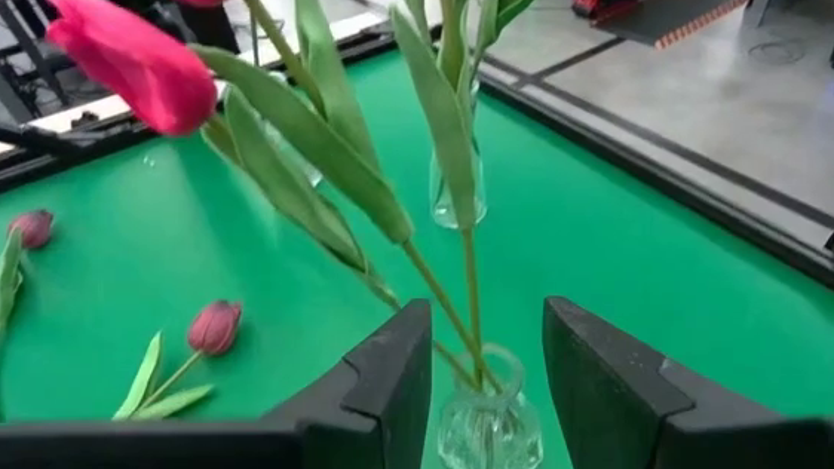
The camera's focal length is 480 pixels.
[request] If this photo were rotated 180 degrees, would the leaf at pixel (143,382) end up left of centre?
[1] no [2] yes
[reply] [1] no
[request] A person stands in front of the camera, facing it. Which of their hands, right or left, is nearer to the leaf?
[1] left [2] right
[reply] [2] right
